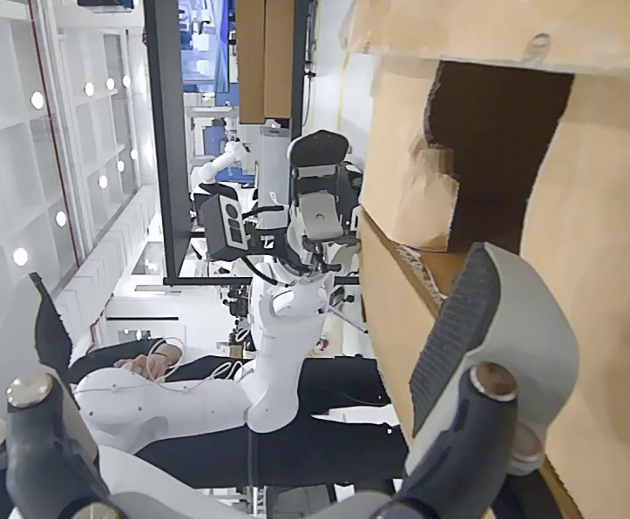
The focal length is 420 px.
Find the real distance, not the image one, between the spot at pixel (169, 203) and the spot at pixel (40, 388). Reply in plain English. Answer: The direct distance between the spot at pixel (169, 203) and the spot at pixel (40, 388) works out to 98.1 cm.
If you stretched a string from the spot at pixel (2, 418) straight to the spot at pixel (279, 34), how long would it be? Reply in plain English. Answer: The Euclidean distance from the spot at pixel (2, 418) to the spot at pixel (279, 34) measures 93.7 cm.
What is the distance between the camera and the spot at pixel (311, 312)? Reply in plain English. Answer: The camera is separated from the spot at pixel (311, 312) by 60.1 cm.
